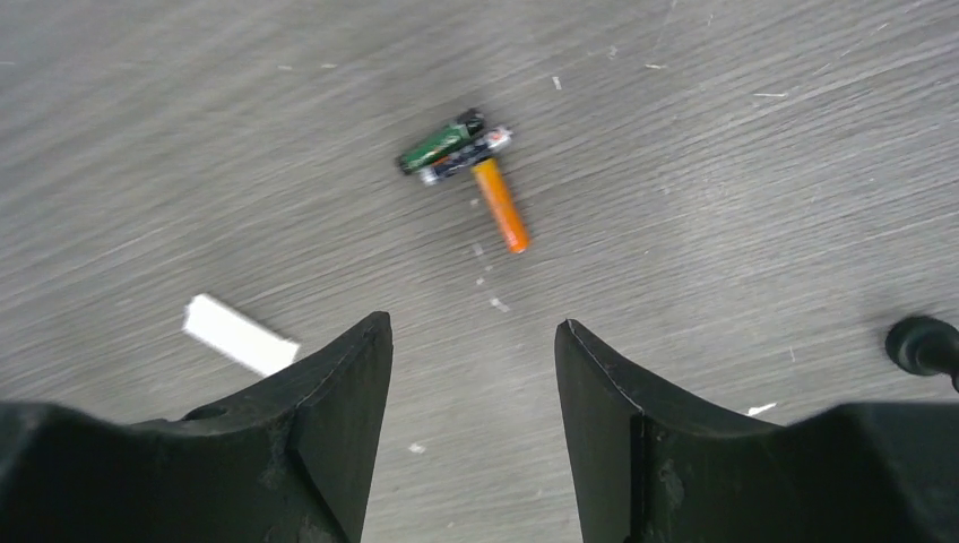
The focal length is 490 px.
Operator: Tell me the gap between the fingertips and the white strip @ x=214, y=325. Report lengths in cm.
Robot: About 19.2 cm.
